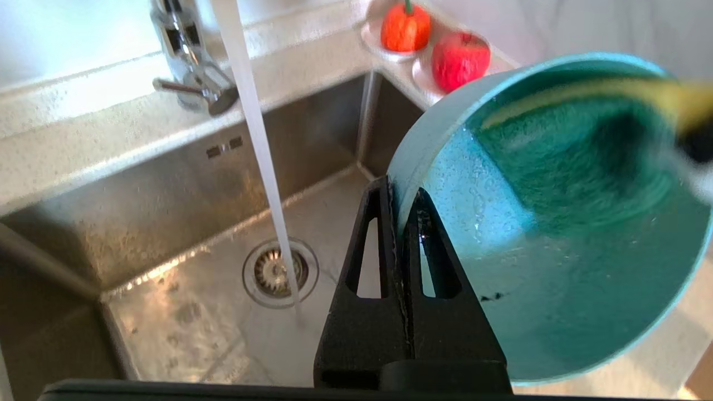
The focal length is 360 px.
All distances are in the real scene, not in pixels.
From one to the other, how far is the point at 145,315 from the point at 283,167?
29.0 centimetres

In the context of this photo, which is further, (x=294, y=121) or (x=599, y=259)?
(x=294, y=121)

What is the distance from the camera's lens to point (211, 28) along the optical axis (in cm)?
46.1

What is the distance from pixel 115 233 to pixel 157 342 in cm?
16.0

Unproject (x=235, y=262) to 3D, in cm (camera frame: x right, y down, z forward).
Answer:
(-19.5, 8.9, 57.9)

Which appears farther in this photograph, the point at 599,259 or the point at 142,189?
the point at 142,189

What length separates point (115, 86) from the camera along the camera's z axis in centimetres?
42.9

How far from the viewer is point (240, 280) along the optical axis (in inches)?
22.24

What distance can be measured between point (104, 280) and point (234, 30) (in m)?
0.443

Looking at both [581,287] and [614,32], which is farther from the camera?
[614,32]

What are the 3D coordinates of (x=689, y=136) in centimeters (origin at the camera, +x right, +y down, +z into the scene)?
(10.7, -2.3, 11.8)

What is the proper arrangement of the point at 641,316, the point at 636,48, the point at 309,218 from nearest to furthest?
the point at 641,316 < the point at 636,48 < the point at 309,218

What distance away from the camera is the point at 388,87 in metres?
0.544

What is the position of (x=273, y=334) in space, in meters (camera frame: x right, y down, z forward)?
(-0.122, 0.184, 0.527)

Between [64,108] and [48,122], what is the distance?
24 mm

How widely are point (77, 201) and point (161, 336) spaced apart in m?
0.216

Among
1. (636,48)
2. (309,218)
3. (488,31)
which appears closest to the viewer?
(636,48)

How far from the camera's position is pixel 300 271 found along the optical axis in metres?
0.586

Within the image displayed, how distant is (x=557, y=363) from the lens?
0.131 metres

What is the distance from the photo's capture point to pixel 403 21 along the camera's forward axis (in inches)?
20.16

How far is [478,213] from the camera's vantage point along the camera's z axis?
170mm

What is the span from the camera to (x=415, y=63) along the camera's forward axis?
526 millimetres

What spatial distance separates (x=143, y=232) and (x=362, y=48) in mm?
407
